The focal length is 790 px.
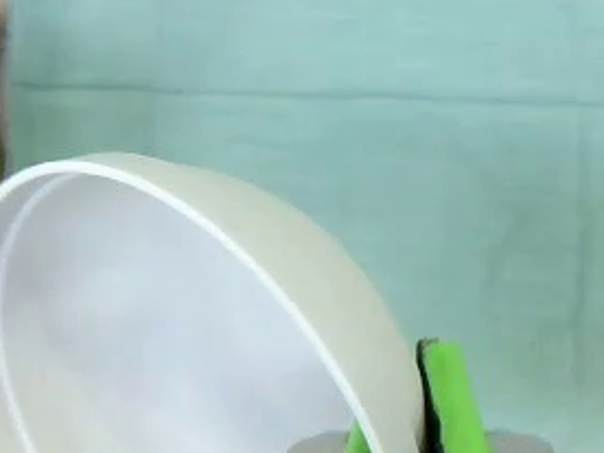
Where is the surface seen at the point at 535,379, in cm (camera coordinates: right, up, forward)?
(10.4, -7.1, 34.6)

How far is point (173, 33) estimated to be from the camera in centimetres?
40.3

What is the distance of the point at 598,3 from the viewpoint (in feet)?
1.04

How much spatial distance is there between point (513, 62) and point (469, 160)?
1.90 inches

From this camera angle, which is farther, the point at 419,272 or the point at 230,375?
the point at 419,272

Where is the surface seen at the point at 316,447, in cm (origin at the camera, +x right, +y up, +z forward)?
(0.2, -4.0, 14.2)

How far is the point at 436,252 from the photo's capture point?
0.36m

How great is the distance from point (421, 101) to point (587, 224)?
0.09 metres

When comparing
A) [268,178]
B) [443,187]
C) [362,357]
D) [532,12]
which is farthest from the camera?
[268,178]

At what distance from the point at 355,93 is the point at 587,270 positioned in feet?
0.44

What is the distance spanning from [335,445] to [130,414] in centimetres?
9.2

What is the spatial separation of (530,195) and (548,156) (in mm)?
19

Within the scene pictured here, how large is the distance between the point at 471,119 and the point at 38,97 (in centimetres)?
24.9

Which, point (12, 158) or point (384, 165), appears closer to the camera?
point (384, 165)

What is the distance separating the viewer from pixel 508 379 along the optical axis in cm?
35.1

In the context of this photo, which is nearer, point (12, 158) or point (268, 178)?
point (268, 178)

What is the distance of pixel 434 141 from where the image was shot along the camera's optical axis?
353 millimetres

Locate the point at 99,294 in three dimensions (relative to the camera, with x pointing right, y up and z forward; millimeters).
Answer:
(-53, -18, 203)

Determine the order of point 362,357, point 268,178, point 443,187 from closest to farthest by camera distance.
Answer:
point 362,357
point 443,187
point 268,178

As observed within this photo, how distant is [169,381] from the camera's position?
21.1cm

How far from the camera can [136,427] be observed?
8.46 inches

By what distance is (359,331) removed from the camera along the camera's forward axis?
0.14 meters

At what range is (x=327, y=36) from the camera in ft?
1.21
